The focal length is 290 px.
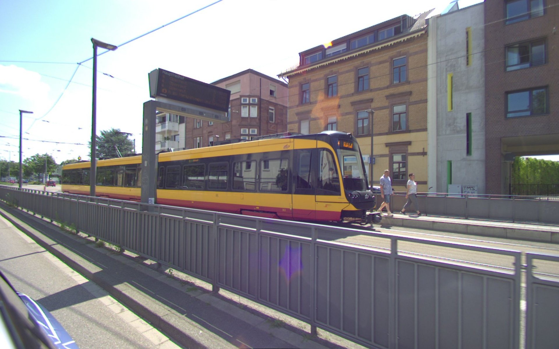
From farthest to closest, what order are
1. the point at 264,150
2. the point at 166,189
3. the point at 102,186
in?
the point at 102,186, the point at 166,189, the point at 264,150

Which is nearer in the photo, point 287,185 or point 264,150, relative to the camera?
point 287,185

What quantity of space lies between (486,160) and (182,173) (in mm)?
18818

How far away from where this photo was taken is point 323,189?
9.75m

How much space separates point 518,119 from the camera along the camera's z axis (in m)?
17.7

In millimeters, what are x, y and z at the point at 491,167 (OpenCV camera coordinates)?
(13762, -336, 18445)

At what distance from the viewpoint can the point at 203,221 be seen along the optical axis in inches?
476

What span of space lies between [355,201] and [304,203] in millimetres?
1784

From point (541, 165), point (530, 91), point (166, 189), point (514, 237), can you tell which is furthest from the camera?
point (541, 165)

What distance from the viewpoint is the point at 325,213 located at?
9698mm

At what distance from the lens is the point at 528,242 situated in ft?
26.2

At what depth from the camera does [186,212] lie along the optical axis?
1586 cm

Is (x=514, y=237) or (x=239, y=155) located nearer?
(x=514, y=237)

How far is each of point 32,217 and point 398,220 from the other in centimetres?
1358

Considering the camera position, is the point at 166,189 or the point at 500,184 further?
the point at 500,184

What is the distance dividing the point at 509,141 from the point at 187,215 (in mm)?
21444

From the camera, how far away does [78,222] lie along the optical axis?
6956 millimetres

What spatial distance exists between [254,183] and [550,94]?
18.0m

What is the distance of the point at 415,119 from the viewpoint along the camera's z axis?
2175 centimetres

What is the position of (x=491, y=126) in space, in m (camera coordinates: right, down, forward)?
(13.82, -2.89, 18.54)

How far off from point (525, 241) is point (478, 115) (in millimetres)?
14074

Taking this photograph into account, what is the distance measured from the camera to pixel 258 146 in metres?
11.8

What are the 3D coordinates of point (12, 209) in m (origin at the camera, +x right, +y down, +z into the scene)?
(-12.23, 1.63, 13.55)
